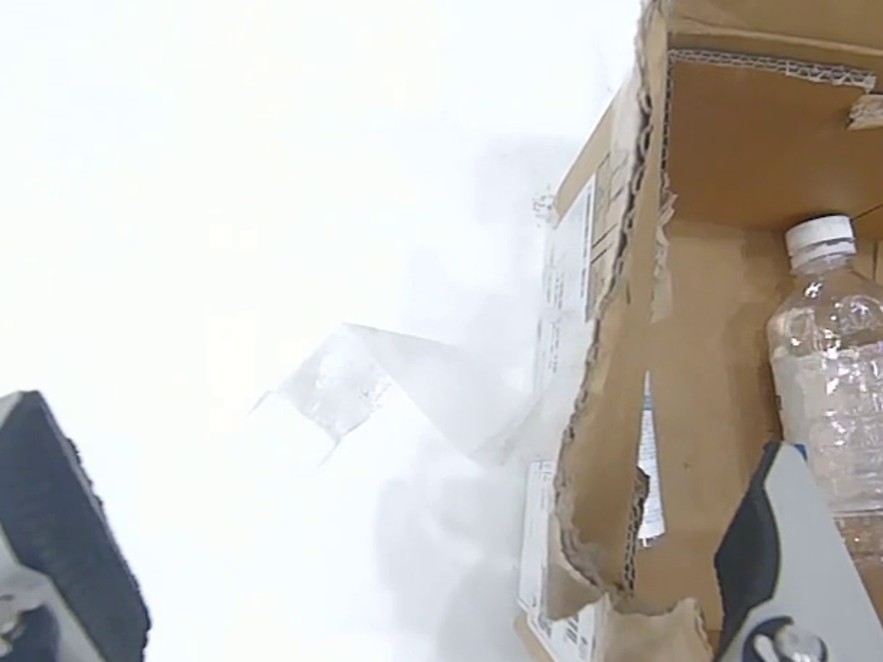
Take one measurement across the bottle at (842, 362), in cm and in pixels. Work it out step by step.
Real size ≈ 18.0 cm
Endpoints: (824, 216), (869, 566)
Size in the image = √((869 - 824)² + (566 - 216)²) = 353 px
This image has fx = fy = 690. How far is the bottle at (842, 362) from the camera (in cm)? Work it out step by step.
Depth = focal length · real size / size in the image = 690 · 18.0 / 353 = 35.2 cm
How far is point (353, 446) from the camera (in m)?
0.371
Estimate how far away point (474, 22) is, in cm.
37.8
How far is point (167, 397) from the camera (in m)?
0.369
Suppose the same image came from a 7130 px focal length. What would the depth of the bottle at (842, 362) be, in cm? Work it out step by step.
Depth = focal length · real size / size in the image = 7130 · 18.0 / 353 = 363.6 cm
